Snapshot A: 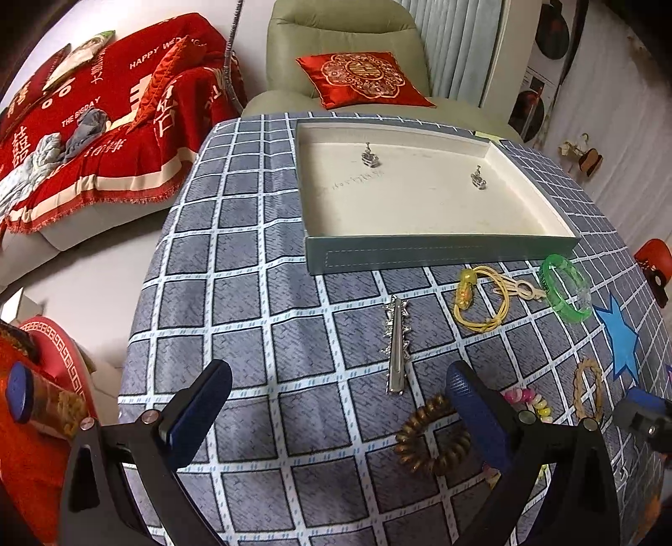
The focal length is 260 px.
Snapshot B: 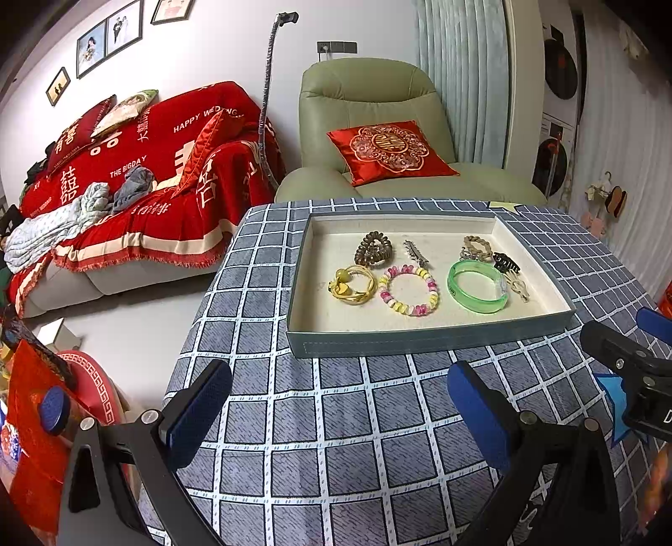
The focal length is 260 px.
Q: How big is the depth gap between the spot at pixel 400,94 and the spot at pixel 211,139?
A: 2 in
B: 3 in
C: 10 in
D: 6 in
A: C
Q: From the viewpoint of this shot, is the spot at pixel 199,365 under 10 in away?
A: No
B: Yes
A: B
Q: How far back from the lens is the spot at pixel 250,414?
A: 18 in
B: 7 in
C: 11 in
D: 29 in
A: B
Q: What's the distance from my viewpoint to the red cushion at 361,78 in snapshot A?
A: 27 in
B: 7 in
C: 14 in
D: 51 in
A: A
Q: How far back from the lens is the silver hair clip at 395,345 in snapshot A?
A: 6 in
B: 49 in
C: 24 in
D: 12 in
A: A
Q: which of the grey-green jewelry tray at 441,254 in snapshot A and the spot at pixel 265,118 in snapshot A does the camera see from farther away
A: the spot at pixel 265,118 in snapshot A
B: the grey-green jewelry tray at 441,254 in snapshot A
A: A
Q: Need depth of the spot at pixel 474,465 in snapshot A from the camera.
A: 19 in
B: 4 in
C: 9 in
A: B
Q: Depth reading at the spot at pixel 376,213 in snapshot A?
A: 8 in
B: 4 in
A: A
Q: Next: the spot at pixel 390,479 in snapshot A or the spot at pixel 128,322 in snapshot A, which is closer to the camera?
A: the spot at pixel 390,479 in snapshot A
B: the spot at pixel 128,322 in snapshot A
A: A
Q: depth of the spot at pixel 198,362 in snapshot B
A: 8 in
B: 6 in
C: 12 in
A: A
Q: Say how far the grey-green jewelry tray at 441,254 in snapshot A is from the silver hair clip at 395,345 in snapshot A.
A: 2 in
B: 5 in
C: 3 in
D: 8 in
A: C
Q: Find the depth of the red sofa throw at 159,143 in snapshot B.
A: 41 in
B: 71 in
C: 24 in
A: A
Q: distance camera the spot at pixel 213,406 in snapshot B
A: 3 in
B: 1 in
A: A
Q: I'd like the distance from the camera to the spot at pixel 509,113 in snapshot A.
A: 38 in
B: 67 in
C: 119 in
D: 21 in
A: A
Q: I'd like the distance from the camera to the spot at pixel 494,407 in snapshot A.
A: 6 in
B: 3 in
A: B
